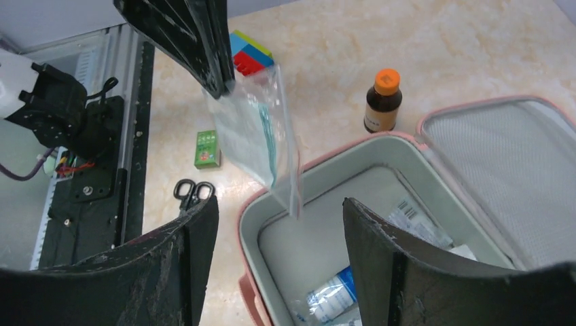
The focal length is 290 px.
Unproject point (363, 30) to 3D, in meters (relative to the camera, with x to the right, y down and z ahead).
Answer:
(0.132, -0.236, 0.515)

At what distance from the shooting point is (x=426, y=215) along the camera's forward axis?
1.154ft

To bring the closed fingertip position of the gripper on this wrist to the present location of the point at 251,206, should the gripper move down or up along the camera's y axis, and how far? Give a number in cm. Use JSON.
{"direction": "down", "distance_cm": 2.5}

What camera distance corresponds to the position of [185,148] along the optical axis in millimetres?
471

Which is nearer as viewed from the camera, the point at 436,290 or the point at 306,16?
the point at 436,290

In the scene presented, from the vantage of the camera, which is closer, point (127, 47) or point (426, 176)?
point (426, 176)

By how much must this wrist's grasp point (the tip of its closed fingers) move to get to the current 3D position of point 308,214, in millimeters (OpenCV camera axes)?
(31, 44, 235)

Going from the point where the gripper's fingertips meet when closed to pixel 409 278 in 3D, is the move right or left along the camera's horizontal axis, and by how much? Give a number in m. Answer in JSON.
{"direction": "right", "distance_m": 0.033}

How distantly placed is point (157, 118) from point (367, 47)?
0.381 m

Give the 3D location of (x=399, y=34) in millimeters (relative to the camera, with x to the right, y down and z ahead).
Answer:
(190, -223, 498)

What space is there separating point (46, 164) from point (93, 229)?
0.171 metres

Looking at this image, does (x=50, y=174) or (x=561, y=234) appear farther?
(x=50, y=174)

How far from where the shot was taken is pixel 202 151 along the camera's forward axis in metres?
0.442

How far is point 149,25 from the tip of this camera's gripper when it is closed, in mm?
143

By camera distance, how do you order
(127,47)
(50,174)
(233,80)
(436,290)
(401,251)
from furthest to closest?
1. (127,47)
2. (50,174)
3. (233,80)
4. (401,251)
5. (436,290)

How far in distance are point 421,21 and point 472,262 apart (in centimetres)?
53.8

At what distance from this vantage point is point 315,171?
0.334 metres

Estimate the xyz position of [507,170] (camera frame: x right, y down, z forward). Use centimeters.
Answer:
(23.7, 0.6, 31.5)

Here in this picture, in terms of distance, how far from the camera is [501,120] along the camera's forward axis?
13.92 inches

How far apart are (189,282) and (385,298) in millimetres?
66

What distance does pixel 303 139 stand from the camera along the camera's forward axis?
1.454 ft

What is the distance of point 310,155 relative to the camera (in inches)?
16.88

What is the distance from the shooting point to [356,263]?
0.120m

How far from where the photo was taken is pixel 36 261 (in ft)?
1.382

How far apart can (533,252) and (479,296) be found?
0.931 ft

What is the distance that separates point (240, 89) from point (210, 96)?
0.030 meters

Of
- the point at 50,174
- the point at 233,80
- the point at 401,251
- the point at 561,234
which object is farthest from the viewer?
the point at 50,174
